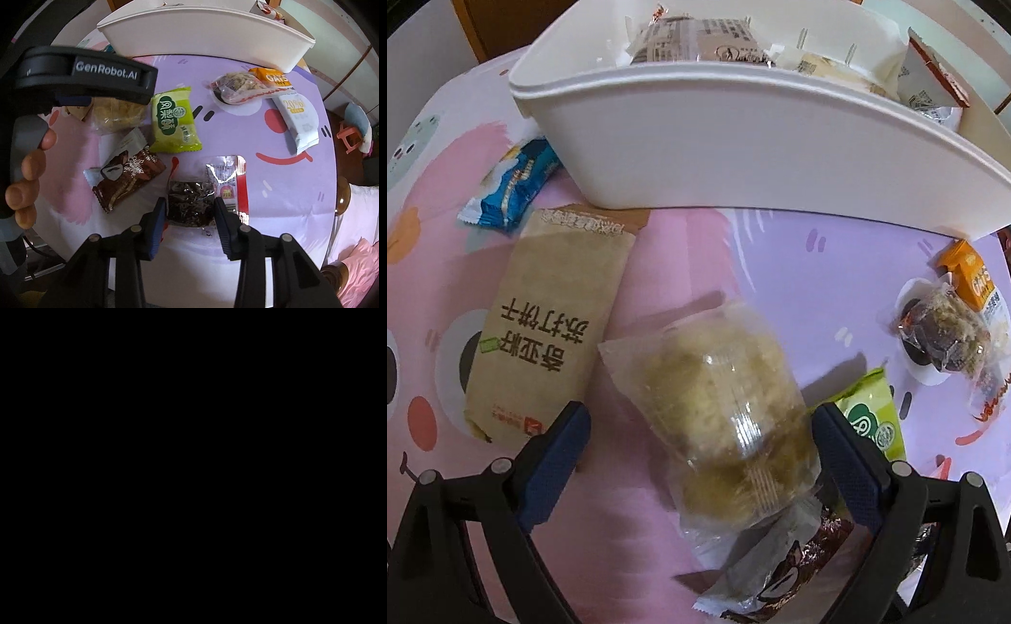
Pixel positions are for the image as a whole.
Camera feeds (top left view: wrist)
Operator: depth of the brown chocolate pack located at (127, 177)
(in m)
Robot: It's roughly 0.125 m from the lens.
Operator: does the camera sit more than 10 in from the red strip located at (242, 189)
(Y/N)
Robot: N
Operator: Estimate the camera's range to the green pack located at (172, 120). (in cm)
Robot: That's 12.9 cm.
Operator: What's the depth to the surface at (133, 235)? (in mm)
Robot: Depth: 70 mm.
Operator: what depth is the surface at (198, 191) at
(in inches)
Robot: It's roughly 4.5 in from the lens.
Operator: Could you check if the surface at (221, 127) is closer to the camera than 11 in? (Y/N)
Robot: Y
